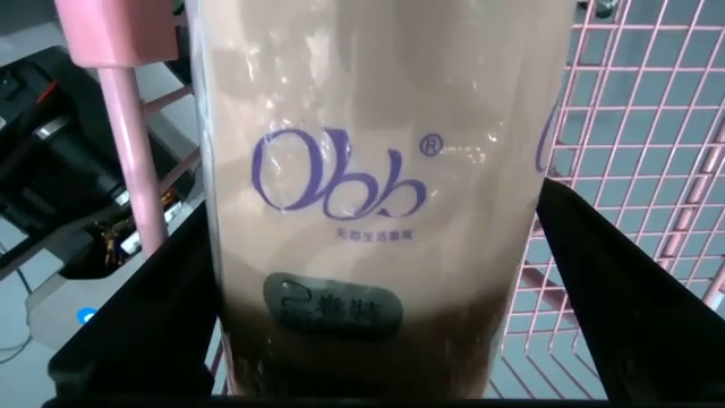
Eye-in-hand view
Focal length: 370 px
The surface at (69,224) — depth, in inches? 23.6 in
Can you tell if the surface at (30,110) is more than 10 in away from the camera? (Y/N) Y
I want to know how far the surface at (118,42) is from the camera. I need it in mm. 85 mm
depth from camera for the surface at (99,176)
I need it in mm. 625 mm
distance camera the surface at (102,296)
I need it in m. 0.670 m
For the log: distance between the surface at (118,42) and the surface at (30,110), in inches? 26.4 in
